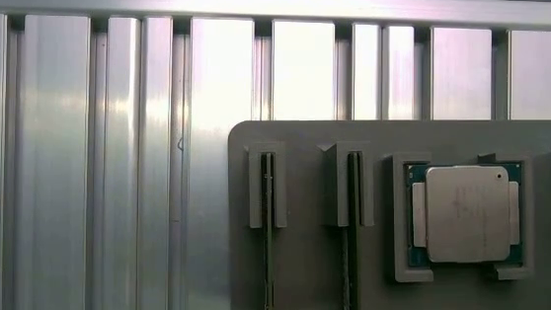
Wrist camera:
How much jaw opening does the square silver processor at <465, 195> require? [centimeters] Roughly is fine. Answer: 4 centimeters
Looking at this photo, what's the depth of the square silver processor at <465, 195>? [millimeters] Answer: 170 millimeters
